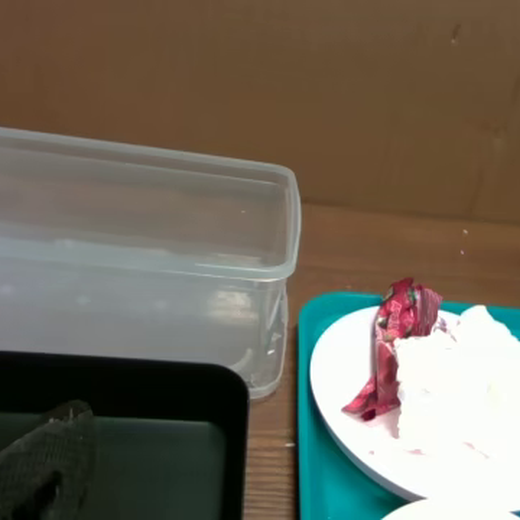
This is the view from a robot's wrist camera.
(1) Could you estimate how far the big white plate located at (x=510, y=486) is from the fingertips of the gripper?
Solution: 240 millimeters
(2) left or right for the red wrapper
Solution: Right
(3) How far forward is the red wrapper, measured from the fingertips along where the gripper points?
Solution: 240 millimeters
